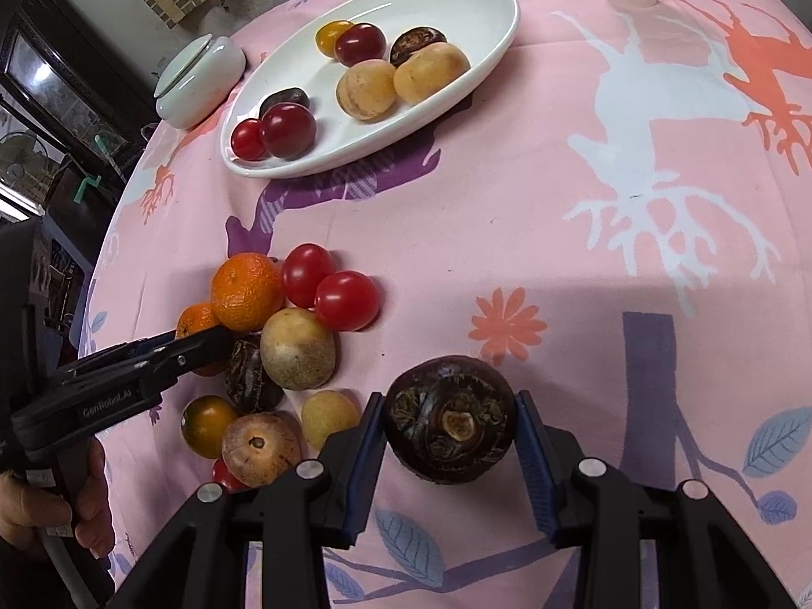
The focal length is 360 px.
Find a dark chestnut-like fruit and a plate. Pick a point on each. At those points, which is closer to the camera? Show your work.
Dark chestnut-like fruit: at (449, 412), depth ≈ 10.4 cm
Plate: at (474, 12), depth ≈ 21.0 cm
Depths: 10.4 < 21.0
Answer: dark chestnut-like fruit
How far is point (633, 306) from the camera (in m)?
0.138
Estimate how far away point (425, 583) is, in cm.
12.9
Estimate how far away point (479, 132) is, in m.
0.186
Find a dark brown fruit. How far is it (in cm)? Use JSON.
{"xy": [417, 38], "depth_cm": 19.3}
